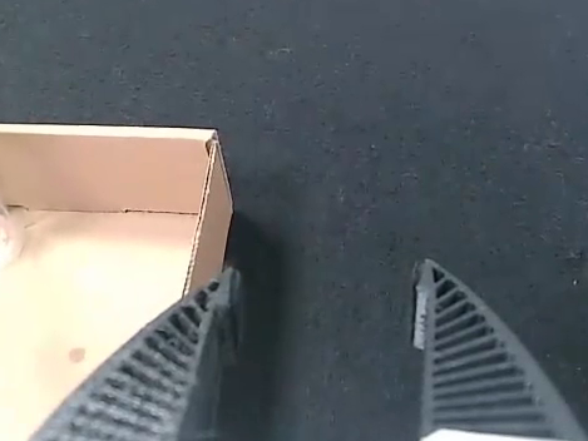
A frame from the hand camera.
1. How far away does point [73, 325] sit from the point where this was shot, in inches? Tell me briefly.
Point [73, 325] lies at roughly 9.7 in from the camera.
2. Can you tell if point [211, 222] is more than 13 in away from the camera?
no
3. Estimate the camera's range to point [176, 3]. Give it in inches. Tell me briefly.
Point [176, 3] is at a depth of 14.6 in.
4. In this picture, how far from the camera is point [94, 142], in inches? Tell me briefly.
The camera sees point [94, 142] at a depth of 9.4 in.
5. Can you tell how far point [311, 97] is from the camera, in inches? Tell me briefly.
The estimated depth of point [311, 97] from the camera is 12.4 in.
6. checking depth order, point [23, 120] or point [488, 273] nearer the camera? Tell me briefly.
Comparing point [23, 120] with point [488, 273], the nearer to the camera is point [488, 273].
